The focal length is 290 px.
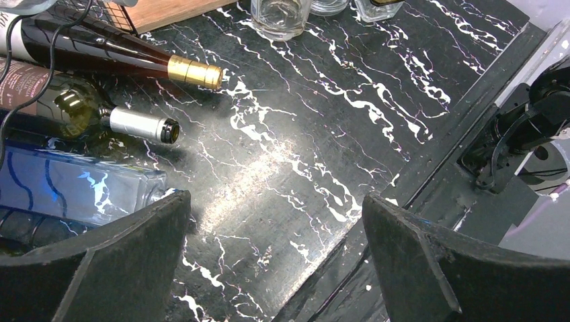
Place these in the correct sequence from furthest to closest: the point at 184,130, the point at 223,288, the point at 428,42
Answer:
the point at 428,42, the point at 184,130, the point at 223,288

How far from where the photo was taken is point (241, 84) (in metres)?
0.41

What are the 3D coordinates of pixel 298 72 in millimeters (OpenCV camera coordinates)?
(28, -137, 432)

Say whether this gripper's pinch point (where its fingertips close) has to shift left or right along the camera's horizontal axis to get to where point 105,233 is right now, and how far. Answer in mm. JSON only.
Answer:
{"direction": "left", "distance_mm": 52}

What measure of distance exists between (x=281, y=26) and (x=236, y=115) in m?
0.16

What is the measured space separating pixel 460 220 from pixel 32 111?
52.1cm

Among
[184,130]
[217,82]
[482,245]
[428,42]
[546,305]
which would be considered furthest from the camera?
[428,42]

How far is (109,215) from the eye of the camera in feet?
0.88

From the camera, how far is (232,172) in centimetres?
37.4

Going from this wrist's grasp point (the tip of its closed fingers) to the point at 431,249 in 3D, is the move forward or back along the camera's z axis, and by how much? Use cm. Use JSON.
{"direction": "back", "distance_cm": 6.6}

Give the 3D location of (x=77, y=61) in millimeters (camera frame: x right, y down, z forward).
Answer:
(-243, -123, 344)

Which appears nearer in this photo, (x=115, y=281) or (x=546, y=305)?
(x=546, y=305)

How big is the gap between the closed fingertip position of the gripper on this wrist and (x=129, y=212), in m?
0.18

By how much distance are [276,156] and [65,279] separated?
0.33 m

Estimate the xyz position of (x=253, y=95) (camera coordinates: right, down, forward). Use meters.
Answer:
(-0.037, -0.097, 0.412)

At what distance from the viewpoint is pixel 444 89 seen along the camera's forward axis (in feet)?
1.49

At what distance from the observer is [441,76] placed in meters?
0.46

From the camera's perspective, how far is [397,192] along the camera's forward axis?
15.58 inches

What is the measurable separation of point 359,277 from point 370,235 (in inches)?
9.76

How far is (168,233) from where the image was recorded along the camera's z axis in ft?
0.40

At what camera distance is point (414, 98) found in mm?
441

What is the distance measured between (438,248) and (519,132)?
41.9 cm

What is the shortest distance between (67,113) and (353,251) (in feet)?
1.19

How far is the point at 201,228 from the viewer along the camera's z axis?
1.143ft

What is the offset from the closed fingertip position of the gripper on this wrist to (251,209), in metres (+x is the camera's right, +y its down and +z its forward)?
(-0.032, 0.039, 0.213)

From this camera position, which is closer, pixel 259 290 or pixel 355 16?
pixel 259 290

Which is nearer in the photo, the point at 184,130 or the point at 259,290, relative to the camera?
the point at 259,290
